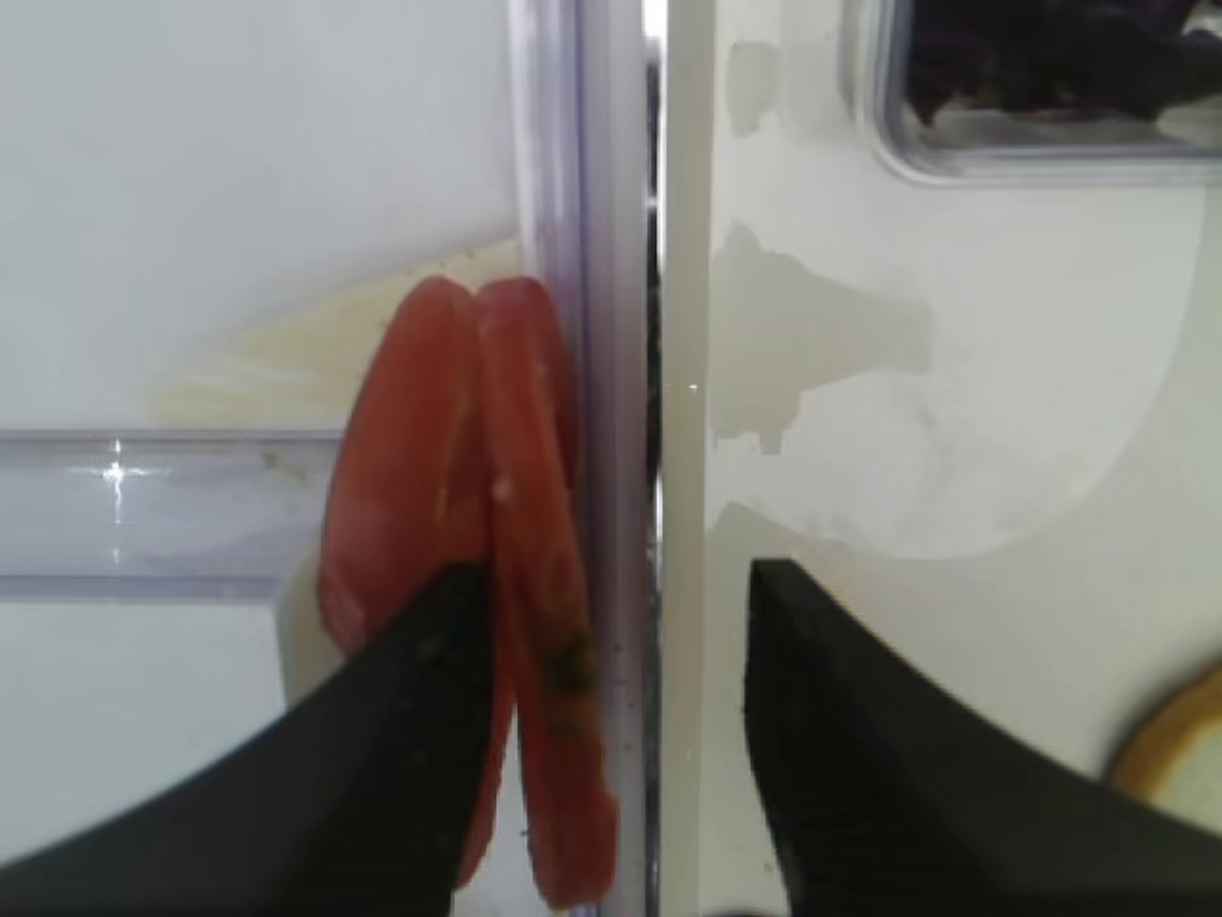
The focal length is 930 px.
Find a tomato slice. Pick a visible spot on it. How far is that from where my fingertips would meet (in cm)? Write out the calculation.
Where the fingertips would meet: at (621, 629), depth ≈ 12.1 cm
Tomato slice: at (527, 419), depth ≈ 11.3 cm
Forward = object depth − fingertip depth = 11.3 − 12.1 = -0.8 cm
Right of the fingertips ≈ -1.1 cm
Down from the fingertips ≈ -2.7 cm
Straight-line distance = √(forward² + right² + down²) = √((-0.8)² + (-1.1)² + (-2.7)²) = 3.0 cm
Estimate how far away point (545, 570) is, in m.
0.116
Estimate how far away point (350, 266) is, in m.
0.166
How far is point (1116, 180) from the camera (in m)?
0.153
